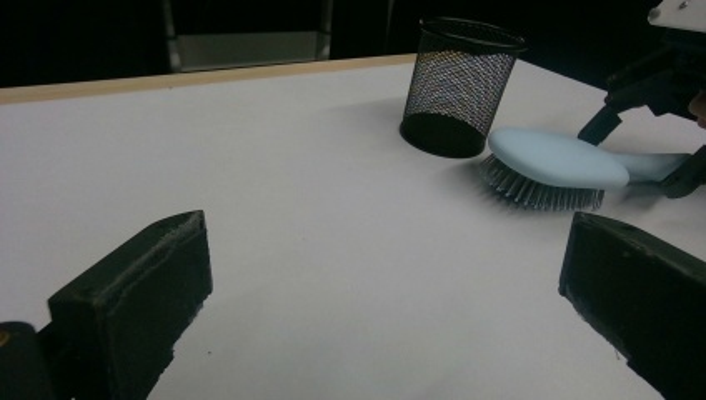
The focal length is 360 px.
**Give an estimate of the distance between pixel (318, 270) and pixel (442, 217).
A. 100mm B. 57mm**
A

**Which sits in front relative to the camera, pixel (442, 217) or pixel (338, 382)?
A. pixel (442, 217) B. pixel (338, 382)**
B

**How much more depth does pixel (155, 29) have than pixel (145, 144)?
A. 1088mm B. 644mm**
A

